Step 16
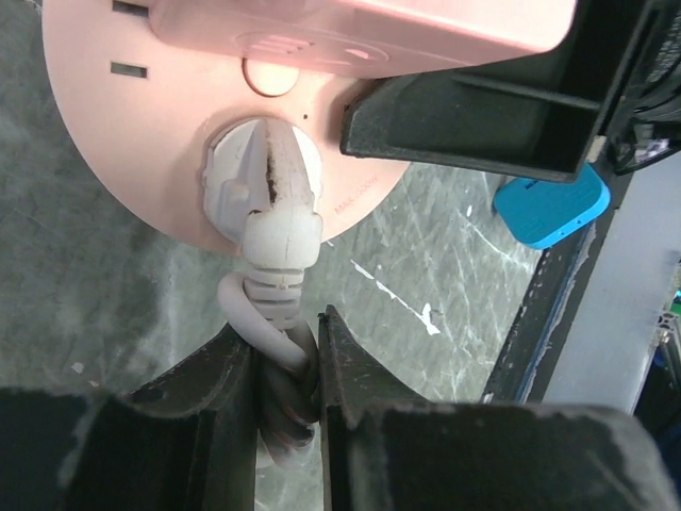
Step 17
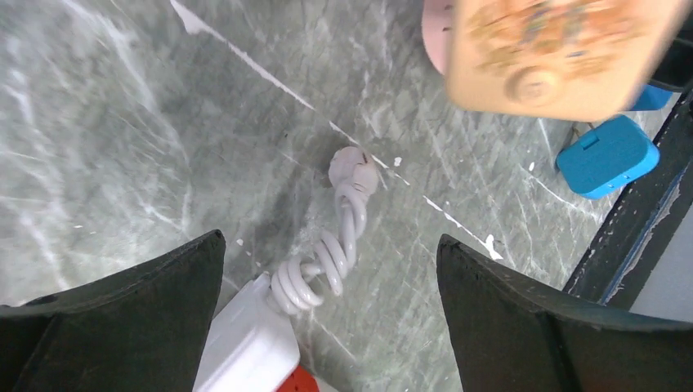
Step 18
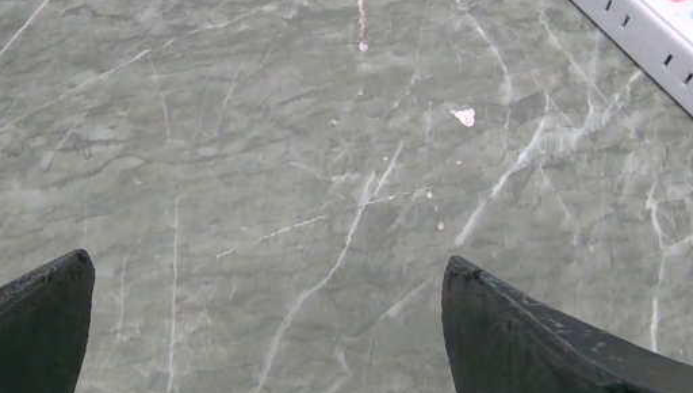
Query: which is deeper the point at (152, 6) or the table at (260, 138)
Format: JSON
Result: {"answer": "point at (152, 6)"}
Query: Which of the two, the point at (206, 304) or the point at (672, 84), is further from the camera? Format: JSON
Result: {"answer": "point at (672, 84)"}
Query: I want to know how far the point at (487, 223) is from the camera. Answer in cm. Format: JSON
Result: {"answer_cm": 25.9}
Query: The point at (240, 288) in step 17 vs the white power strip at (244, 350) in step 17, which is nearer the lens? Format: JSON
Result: {"answer": "white power strip at (244, 350) in step 17"}
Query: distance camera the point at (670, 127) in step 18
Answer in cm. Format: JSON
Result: {"answer_cm": 28.5}
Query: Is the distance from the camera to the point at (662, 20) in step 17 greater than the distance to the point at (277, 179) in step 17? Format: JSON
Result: {"answer": false}
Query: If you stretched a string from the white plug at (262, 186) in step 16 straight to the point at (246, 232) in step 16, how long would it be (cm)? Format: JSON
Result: {"answer_cm": 1.1}
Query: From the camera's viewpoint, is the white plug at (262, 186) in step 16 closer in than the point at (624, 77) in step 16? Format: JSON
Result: {"answer": true}
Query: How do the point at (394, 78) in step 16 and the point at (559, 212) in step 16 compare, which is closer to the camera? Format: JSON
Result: {"answer": "point at (394, 78) in step 16"}
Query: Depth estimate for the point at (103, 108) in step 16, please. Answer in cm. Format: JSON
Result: {"answer_cm": 9.9}
